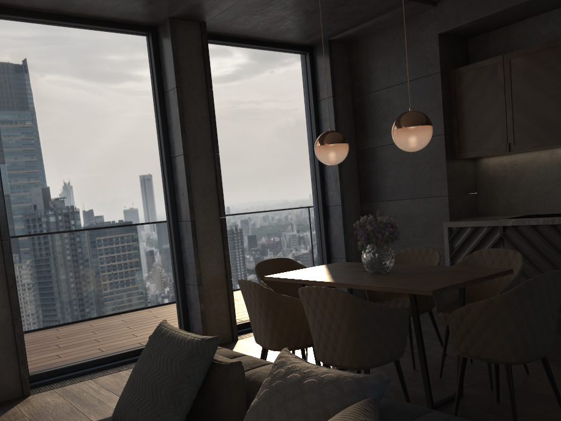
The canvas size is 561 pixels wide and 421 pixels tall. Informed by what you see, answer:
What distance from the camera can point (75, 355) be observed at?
452 centimetres

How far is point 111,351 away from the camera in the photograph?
4.72m

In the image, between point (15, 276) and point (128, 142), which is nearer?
point (15, 276)

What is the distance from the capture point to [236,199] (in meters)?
5.62

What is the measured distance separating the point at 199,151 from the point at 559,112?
3.13 m

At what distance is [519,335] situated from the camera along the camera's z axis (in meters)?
2.58

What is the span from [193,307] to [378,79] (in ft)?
10.3

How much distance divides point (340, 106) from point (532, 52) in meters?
2.05

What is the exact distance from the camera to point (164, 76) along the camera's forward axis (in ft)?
16.7

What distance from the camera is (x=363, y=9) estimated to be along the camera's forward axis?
525 centimetres

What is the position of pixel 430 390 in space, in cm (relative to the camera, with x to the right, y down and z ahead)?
(87, 104, 307)

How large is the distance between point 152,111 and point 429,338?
3241 mm

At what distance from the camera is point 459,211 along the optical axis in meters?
5.50

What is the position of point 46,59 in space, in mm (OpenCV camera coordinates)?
(-1929, -1239, 4549)

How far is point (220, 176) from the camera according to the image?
17.0 feet

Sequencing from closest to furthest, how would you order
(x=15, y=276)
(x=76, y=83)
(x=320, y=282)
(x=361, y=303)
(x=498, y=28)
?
(x=361, y=303), (x=320, y=282), (x=15, y=276), (x=76, y=83), (x=498, y=28)

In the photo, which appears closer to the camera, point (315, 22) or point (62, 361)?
point (62, 361)

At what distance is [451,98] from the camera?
5461mm

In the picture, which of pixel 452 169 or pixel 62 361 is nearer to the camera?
pixel 62 361

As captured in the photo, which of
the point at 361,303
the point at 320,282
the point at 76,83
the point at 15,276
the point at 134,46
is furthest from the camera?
the point at 134,46

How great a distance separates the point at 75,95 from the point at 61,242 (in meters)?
1.25

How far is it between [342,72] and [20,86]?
338 cm

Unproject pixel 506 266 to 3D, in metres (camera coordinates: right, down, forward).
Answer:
(1.52, 0.38, 3.66)
